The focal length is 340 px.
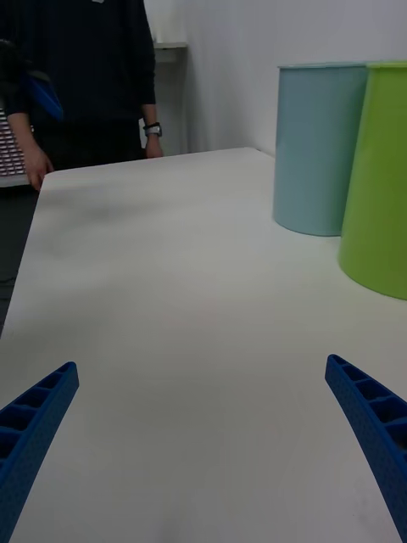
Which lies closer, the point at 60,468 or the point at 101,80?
the point at 60,468

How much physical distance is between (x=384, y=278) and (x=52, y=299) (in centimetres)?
37.3

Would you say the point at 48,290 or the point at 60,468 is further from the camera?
the point at 48,290

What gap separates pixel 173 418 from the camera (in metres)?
0.25

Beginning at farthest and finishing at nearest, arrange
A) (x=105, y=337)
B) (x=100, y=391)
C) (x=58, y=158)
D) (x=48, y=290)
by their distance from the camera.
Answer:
(x=58, y=158) → (x=48, y=290) → (x=105, y=337) → (x=100, y=391)

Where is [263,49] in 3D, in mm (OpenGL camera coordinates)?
(168, 596, -875)

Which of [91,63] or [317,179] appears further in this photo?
[91,63]

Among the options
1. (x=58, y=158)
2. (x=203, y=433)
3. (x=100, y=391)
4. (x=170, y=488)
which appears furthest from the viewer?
(x=58, y=158)

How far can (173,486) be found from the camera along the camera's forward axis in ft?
0.69

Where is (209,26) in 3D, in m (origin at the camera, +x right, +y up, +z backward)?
(0.032, 0.874, -1.162)

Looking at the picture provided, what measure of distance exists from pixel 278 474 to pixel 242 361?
0.326ft

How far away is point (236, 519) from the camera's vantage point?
0.629ft

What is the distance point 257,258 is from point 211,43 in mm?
1082

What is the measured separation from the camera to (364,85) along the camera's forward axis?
38.0 cm

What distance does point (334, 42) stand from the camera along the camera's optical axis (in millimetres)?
637

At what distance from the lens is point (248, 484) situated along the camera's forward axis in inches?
8.20

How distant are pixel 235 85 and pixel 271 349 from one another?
102.2 cm

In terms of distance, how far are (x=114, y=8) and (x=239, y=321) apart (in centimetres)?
110.5

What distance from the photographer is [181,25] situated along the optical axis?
4.688 feet

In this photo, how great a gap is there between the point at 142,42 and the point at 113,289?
39.29 inches

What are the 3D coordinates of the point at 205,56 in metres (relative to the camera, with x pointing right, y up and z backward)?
(0.021, 0.823, -1.246)

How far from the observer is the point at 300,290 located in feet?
1.25

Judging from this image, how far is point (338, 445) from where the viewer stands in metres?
0.23
